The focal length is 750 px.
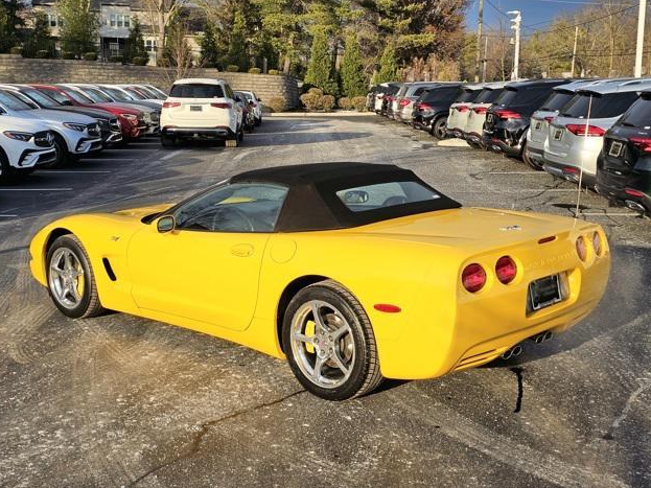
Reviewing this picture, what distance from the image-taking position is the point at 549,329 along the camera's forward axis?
417cm

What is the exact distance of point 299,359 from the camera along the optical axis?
4.26m

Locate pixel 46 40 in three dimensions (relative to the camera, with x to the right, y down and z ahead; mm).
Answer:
(-19150, -13986, 51161)

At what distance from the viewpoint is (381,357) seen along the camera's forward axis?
3.82m

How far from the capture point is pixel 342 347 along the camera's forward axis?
13.5ft

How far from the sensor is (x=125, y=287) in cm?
523

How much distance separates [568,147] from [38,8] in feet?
238

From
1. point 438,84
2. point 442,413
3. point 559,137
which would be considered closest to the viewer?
point 442,413

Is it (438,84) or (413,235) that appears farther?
(438,84)

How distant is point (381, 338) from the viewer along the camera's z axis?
3.79 m

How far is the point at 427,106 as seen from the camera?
25554mm

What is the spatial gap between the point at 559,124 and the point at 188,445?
347 inches

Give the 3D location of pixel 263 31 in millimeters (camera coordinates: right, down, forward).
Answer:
(-4771, -16415, 57714)

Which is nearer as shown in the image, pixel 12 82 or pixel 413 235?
pixel 413 235

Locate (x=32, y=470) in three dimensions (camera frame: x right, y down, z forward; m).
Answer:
(-1.35, 1.05, 3.45)

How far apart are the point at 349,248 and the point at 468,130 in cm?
1629

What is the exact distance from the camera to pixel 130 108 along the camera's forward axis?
2179 cm

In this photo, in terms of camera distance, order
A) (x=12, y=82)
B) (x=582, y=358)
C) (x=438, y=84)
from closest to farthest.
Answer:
(x=582, y=358)
(x=438, y=84)
(x=12, y=82)

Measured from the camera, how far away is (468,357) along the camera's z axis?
12.4ft

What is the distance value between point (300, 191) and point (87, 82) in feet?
151

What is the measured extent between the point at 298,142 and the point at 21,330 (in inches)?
711

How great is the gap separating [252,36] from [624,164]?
5326cm

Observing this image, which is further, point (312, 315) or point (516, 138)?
point (516, 138)
